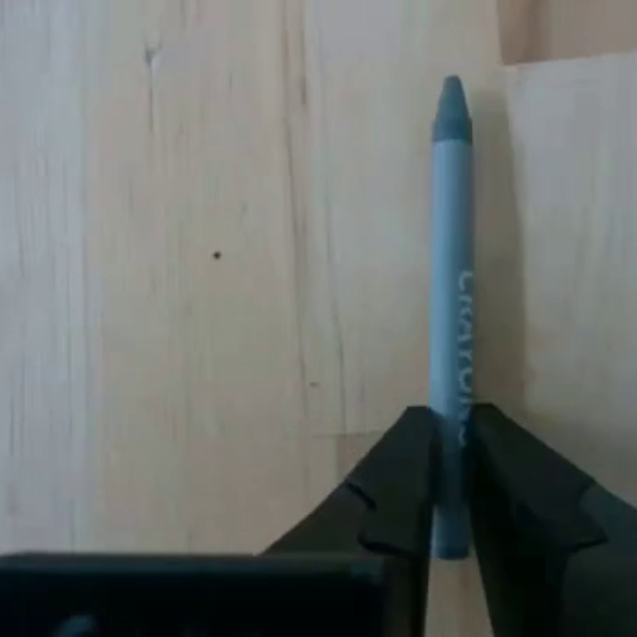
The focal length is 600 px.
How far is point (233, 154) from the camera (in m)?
0.10
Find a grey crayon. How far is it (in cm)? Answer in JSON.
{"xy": [451, 275], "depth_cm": 9.4}
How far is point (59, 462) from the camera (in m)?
0.10
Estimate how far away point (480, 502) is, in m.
0.09
